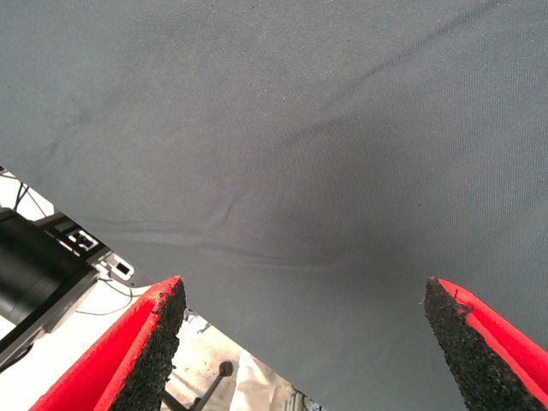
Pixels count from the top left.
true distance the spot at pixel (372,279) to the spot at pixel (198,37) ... 0.186 meters
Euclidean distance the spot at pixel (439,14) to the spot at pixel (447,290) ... 0.147 meters
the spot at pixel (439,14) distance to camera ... 0.163 meters
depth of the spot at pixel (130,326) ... 0.074 meters
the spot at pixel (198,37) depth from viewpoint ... 0.180 meters
